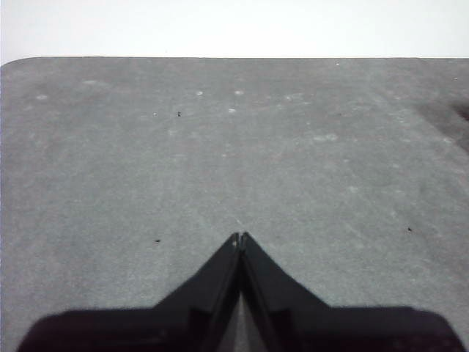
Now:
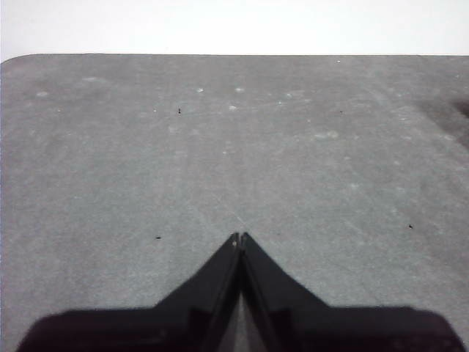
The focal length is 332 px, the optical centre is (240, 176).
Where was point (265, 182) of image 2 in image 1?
[265, 185]
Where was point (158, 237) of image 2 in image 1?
[158, 241]
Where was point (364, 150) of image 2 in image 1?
[363, 153]
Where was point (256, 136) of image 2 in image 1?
[255, 139]
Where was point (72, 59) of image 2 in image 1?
[72, 62]
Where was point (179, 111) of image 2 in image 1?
[178, 114]
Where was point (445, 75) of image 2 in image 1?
[444, 78]
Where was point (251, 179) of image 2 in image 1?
[251, 182]
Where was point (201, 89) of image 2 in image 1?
[200, 92]
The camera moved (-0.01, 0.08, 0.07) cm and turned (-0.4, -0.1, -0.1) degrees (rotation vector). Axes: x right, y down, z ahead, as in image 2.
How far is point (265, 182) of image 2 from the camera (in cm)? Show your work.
Match in image 1: (265, 185)
Lens distortion: small
With the camera's turn undone = (265, 185) rotated by (0.4, 0.1, 0.1) degrees = (266, 183)
Shift in x = 266 − 265 = 1 px, too small to triangulate
Depth by eye ≈ 33.9 cm
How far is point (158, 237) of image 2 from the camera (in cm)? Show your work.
Match in image 1: (158, 241)
Lens distortion: small
With the camera's turn undone = (158, 241) rotated by (0.4, 0.1, 0.1) degrees = (159, 238)
Shift in x = 159 − 158 = 1 px, too small to triangulate
Depth by eye ≈ 27.2 cm
